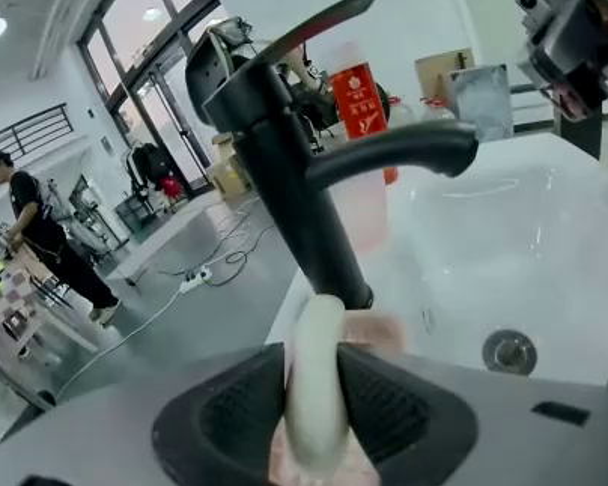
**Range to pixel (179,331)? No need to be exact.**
The estimated depth of pixel (179,331) from the camera is 1.07 m.

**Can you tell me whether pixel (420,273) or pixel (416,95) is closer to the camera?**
Looking at pixel (420,273) and pixel (416,95), the camera sits closer to pixel (420,273).

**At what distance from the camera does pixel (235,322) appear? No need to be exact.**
The depth of pixel (235,322) is 0.97 m.

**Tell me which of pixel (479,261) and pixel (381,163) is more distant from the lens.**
For pixel (479,261) versus pixel (381,163), the deeper object is pixel (479,261).

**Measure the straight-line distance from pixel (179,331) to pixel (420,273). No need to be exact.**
As the crow flies, pixel (179,331) to pixel (420,273) is 1.23 m.

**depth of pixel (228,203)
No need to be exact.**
Along the camera's viewing axis, pixel (228,203) is 2.65 m out.

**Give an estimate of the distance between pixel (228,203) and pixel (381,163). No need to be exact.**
distance from pixel (228,203) to pixel (381,163) is roughly 2.76 m

